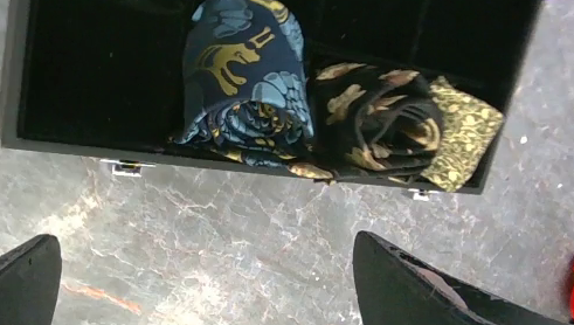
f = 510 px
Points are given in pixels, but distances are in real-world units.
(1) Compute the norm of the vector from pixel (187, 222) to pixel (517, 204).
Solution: 38.0 cm.
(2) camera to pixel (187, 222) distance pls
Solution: 37.2 cm.
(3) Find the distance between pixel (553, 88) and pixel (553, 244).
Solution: 19.5 cm.
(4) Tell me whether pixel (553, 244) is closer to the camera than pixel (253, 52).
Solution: No.
